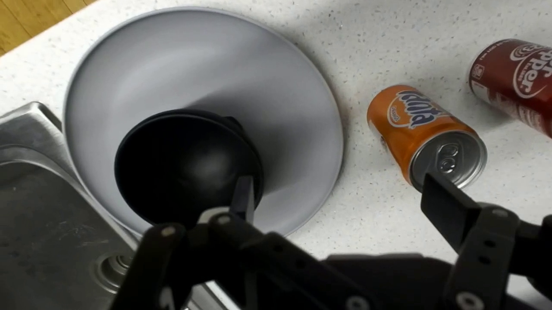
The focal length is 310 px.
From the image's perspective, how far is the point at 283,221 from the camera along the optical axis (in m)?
0.358

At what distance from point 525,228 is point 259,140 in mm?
233

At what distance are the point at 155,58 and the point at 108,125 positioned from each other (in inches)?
3.32

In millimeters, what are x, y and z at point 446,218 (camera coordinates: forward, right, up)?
(140, 74, -30)

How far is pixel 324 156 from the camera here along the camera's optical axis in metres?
0.320

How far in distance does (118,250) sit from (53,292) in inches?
6.88

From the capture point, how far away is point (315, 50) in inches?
11.04

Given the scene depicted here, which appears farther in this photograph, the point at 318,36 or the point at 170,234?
the point at 318,36

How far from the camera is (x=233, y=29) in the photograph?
0.261m

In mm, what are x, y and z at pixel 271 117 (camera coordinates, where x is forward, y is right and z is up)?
(305, -7, 33)

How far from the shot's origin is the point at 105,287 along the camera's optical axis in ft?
1.984

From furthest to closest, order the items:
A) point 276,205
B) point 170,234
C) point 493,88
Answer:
point 276,205
point 493,88
point 170,234

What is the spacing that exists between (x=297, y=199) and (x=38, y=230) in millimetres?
472

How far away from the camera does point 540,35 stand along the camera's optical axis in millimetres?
280

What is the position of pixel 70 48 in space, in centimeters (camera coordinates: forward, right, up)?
(27.3, -18.1, 9.0)

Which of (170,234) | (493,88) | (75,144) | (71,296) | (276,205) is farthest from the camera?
(71,296)

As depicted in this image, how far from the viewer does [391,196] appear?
359 mm

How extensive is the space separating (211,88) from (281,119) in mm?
72

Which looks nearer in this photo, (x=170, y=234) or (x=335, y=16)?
(x=170, y=234)

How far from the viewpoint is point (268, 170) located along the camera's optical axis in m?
0.333

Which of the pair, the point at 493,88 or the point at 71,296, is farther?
the point at 71,296

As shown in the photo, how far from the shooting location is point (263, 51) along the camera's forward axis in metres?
0.272

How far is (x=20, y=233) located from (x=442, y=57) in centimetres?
67.3
